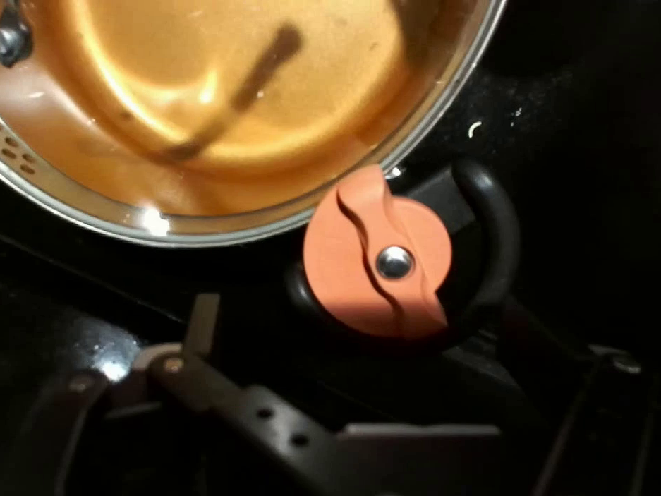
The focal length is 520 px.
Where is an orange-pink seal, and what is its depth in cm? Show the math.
Location: (345, 279)
Endpoints: (315, 211), (446, 316)
Size in pixels = √((446 - 315)² + (316 - 211)²) = 168 px
Physical size ≈ 6.0 cm
Distance from the camera = focal length · physical size / size in pixels = 520 · 6.0 / 168 = 18.6 cm
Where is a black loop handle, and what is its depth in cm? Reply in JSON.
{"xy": [501, 233], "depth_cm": 17.4}
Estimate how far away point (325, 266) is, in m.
0.184
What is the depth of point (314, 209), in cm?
18.6
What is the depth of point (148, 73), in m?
0.312
